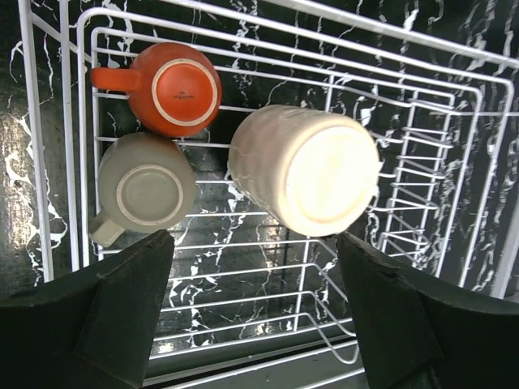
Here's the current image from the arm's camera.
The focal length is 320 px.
Relative to the jaws, the side-to-side position of the orange cup near [172, 84] is 5 cm left.
The side of the gripper that the cream mug near [147, 185] is on is the left.
Depth-wise, along the approach, the orange cup near [172, 84] lies in front of the fingers by 8 cm.
